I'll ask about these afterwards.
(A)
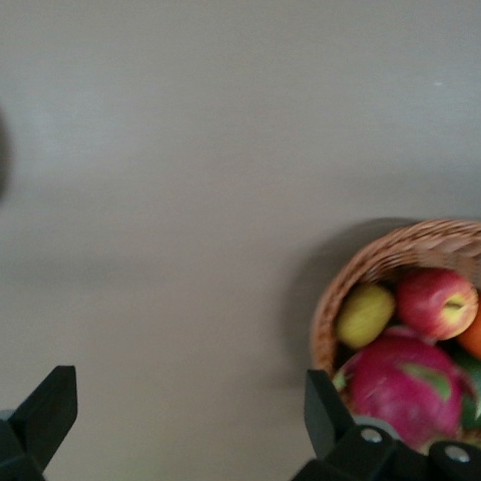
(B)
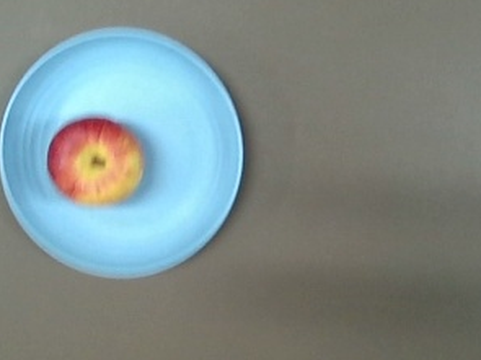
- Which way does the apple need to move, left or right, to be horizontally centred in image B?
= right
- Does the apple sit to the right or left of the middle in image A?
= right
